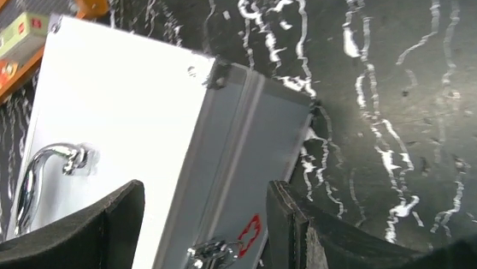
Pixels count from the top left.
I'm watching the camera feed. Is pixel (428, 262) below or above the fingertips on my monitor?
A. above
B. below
B. below
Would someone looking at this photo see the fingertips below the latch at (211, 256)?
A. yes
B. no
B. no
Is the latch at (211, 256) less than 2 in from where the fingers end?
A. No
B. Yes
A. No
